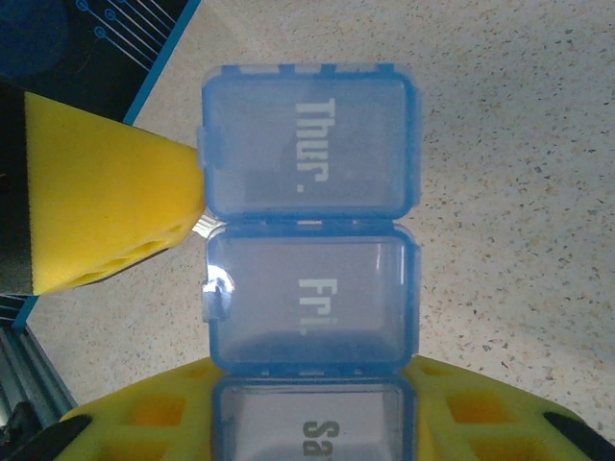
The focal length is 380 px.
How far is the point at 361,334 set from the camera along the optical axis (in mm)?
70

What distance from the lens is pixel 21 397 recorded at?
19.71 inches

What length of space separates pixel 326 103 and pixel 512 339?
0.193 meters

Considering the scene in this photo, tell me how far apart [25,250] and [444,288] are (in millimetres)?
217

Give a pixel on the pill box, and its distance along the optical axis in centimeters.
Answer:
(310, 230), 6.9 centimeters

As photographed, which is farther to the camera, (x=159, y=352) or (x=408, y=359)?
(x=159, y=352)

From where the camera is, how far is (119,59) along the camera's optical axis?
2.186 feet

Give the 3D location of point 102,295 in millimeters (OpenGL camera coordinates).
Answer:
(-263, -78, -475)

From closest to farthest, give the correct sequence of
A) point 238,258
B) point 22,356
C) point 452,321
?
point 238,258 < point 452,321 < point 22,356

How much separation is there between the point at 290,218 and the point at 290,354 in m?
0.025

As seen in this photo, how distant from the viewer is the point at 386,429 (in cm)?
7.0

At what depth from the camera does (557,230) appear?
0.212m

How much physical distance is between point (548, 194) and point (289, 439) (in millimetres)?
219

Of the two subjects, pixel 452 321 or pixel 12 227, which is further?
pixel 452 321

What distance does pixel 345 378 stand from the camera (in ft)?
0.230

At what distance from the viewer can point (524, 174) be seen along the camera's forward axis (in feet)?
0.769

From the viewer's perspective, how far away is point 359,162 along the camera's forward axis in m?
0.068

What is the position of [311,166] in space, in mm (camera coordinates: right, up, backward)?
(1, 12, -68)
